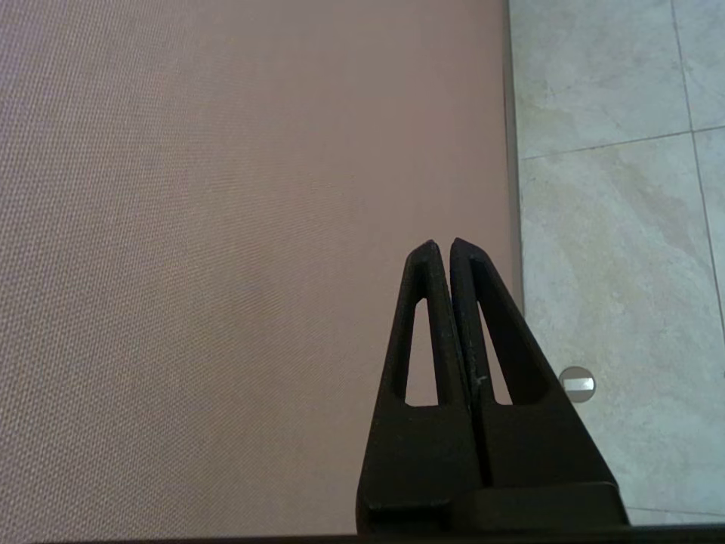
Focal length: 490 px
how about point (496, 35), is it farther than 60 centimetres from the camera Yes
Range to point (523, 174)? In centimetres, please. 93.7 centimetres
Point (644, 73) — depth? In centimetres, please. 89.7 centimetres
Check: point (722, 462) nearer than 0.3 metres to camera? No
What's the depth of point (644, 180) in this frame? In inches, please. 32.9 inches
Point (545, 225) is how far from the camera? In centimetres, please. 88.6 centimetres
